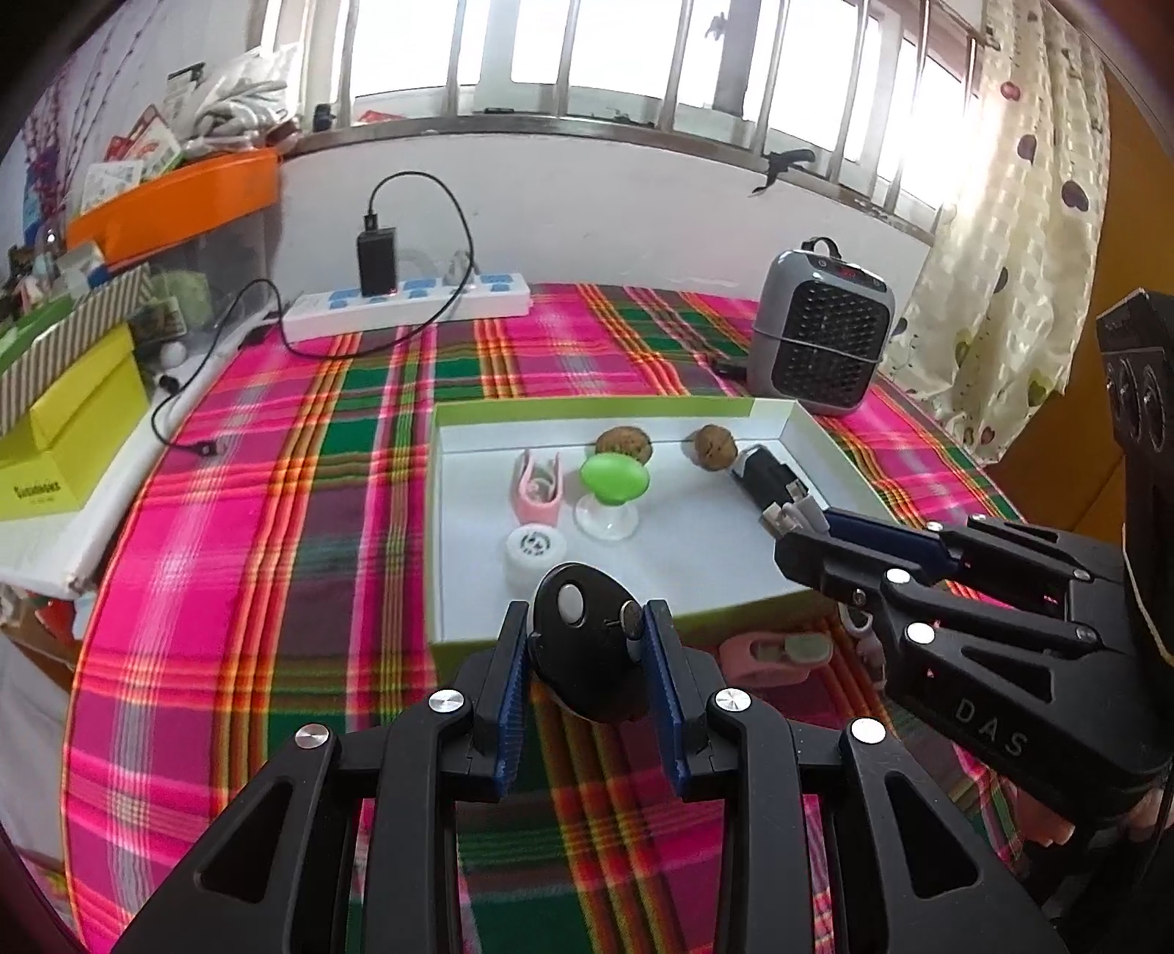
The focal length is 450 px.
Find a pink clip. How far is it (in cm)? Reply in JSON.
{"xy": [536, 492], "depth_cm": 22.1}
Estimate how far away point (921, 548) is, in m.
0.119
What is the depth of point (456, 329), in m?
0.389
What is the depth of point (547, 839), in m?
0.123
